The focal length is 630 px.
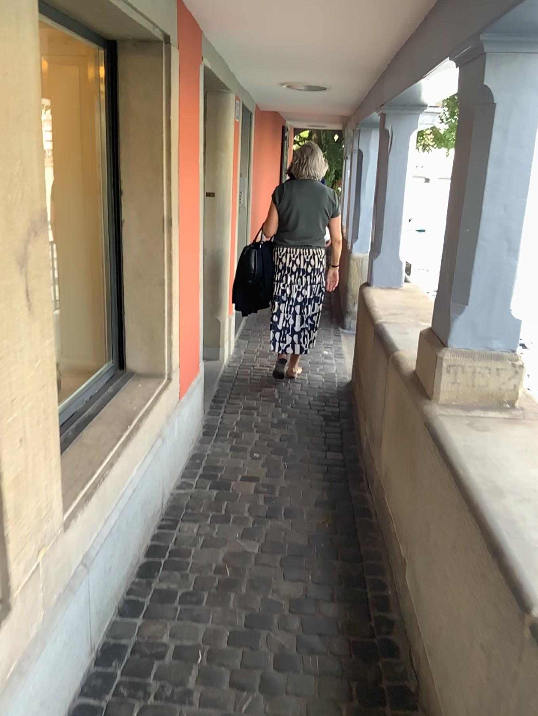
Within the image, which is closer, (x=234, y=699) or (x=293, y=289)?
(x=234, y=699)

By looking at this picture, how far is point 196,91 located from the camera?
9.58 feet

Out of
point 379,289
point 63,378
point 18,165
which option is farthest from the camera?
point 379,289

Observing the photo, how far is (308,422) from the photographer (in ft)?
12.5

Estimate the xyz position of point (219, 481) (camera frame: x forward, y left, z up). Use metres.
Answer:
(3.02, 0.24, -0.59)

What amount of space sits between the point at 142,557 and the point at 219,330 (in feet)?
6.40

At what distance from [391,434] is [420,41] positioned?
1.61 metres

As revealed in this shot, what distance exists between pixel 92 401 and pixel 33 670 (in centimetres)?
109

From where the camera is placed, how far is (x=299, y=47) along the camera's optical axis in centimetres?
330

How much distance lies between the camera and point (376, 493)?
2932 millimetres

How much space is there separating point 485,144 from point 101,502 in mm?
1606

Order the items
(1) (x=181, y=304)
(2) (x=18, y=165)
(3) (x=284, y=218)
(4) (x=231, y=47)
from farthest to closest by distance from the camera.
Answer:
(3) (x=284, y=218) > (4) (x=231, y=47) > (1) (x=181, y=304) > (2) (x=18, y=165)

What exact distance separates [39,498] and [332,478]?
187 cm

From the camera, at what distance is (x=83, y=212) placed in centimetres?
263

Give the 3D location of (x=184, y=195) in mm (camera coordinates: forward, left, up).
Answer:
(2942, 396, 763)

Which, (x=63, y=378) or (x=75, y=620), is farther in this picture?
(x=63, y=378)

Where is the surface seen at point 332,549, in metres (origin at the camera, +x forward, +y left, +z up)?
(2.52, -0.25, -0.77)

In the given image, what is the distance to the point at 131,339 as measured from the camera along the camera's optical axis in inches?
108

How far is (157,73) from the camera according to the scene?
2.46m

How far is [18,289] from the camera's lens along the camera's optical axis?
129cm

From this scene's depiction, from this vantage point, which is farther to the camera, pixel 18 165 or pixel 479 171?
pixel 479 171

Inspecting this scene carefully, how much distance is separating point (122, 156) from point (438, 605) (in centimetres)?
201

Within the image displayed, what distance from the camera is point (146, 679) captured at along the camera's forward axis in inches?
72.0
